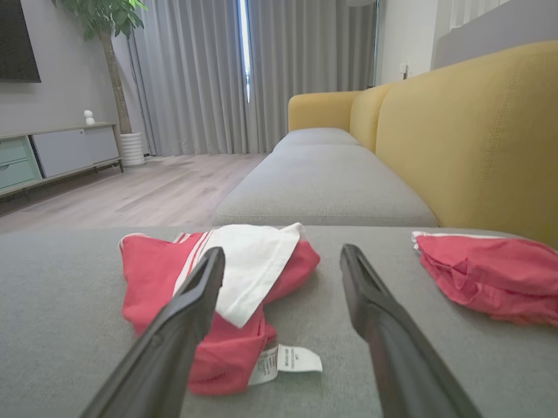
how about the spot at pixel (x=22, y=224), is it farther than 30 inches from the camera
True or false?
True.
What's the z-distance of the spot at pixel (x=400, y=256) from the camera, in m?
0.370 meters.
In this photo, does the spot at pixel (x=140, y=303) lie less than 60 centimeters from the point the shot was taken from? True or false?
True.
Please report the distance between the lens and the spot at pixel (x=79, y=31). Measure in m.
2.843 meters.
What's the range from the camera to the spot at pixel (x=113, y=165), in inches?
126.1 inches.
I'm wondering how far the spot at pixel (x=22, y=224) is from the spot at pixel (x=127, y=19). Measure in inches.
88.0 inches.
